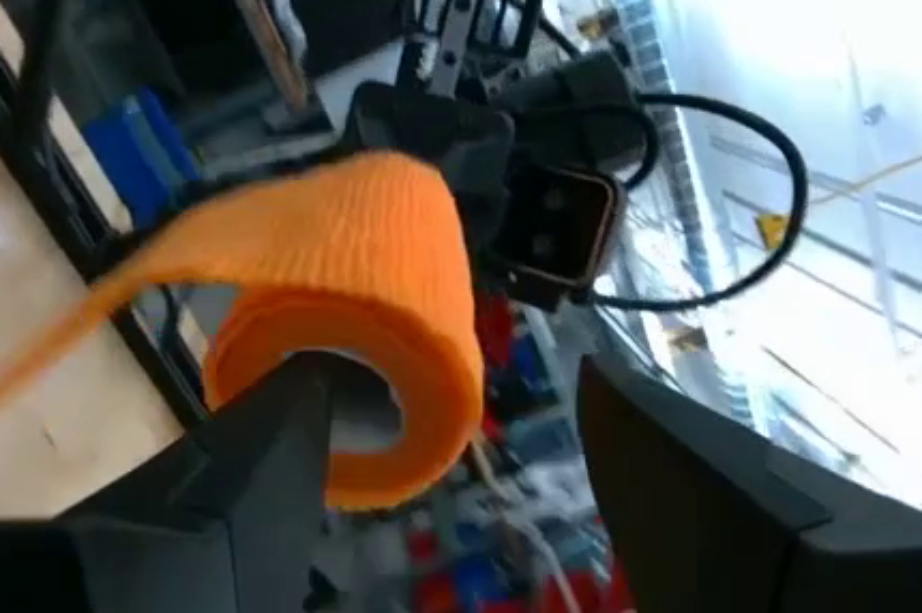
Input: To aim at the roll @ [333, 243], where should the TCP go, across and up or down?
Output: 0.8 inches left and 0.7 inches up to line up with the roll @ [333, 243].
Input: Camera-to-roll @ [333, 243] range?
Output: It's 4.5 inches away.
